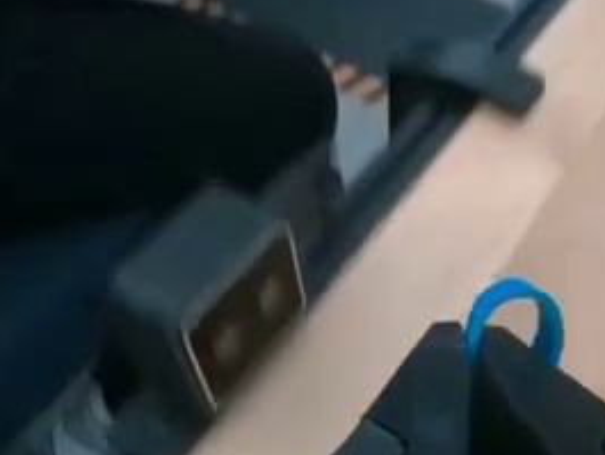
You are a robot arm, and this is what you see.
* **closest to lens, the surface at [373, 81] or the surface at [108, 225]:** The surface at [108, 225]
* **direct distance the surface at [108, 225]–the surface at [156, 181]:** 0.049 m
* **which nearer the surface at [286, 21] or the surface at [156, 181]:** The surface at [156, 181]
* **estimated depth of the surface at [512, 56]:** 0.314 m
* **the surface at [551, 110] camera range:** 0.292 m
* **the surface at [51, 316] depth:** 0.560 m
